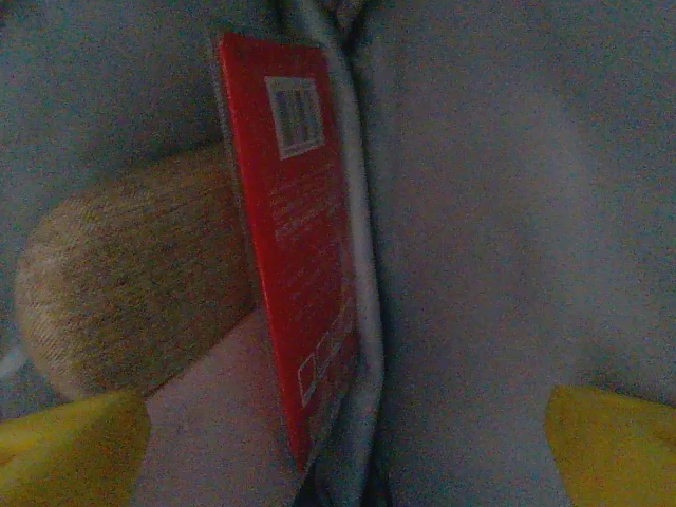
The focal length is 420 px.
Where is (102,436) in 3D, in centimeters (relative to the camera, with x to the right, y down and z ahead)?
(-4.5, 3.5, 7.8)

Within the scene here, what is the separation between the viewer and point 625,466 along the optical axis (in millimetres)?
69

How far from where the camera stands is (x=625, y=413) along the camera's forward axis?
0.074 metres

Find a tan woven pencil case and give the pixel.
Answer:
(136,285)

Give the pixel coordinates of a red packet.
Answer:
[296, 263]

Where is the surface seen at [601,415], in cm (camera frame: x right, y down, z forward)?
(4.8, 3.0, 7.5)

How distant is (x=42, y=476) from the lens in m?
0.063

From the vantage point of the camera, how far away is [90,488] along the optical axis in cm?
7.4

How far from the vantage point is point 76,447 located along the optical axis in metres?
0.070

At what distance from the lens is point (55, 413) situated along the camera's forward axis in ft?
0.257

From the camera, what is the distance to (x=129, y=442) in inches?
3.41

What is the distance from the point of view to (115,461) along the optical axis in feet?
0.269
